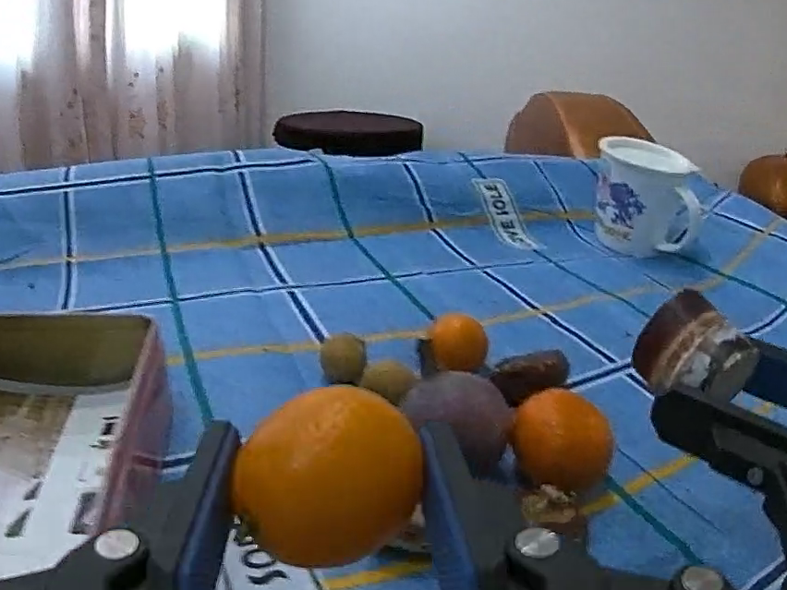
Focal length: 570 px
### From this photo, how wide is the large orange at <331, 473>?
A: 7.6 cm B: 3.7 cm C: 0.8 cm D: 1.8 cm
B: 3.7 cm

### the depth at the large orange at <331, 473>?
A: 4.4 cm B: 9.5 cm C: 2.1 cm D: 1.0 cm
B: 9.5 cm

